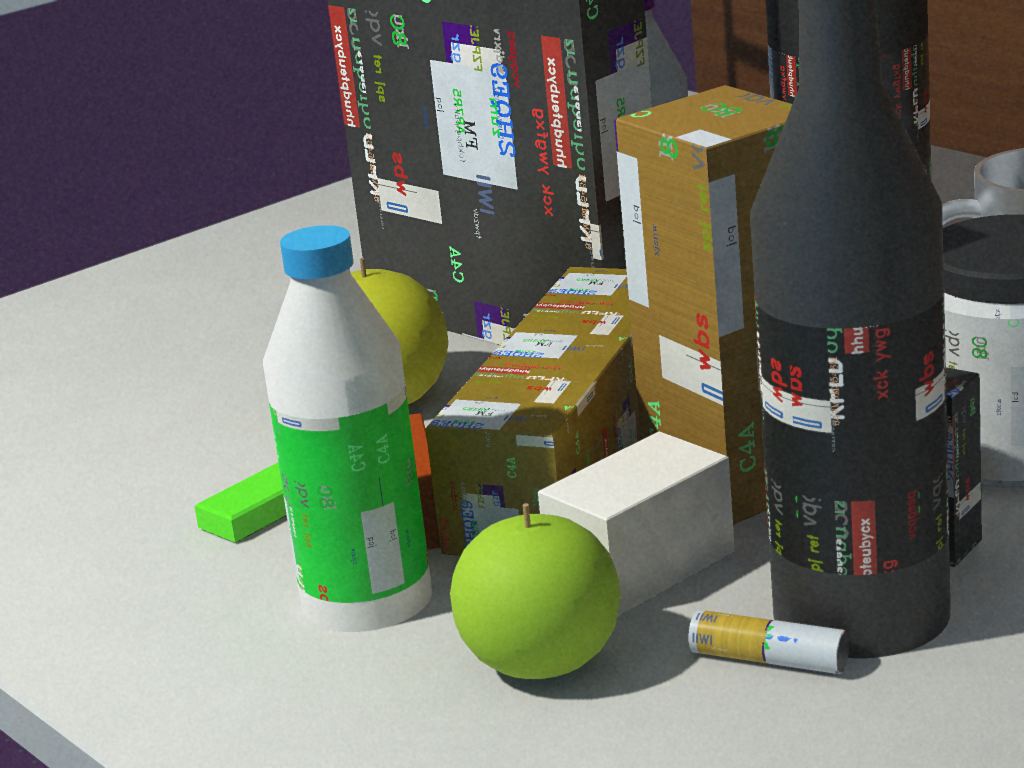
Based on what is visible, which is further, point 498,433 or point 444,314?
point 444,314

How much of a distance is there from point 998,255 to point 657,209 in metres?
0.162

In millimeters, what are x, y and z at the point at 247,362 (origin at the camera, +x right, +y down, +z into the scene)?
(-154, -13, 1275)

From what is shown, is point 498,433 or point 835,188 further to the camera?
point 498,433

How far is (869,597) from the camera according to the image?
0.903 metres

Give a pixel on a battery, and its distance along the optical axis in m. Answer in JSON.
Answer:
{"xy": [769, 641], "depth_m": 0.908}

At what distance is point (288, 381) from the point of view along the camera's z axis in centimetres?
93.3

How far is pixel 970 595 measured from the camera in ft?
3.127

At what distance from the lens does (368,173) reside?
128.4cm

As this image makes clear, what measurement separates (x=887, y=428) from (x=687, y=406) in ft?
0.568

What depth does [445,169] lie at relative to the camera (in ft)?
4.058

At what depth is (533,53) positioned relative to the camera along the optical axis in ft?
3.792

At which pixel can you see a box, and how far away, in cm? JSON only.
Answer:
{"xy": [537, 407], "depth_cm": 101.5}

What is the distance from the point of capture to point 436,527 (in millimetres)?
1036

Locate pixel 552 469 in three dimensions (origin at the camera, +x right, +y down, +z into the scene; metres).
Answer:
(0.018, 0.039, 0.993)

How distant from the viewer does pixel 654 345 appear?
1.040 m

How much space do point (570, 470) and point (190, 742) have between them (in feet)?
0.720

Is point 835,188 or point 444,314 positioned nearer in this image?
point 835,188

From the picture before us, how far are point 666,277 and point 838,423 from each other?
166 mm
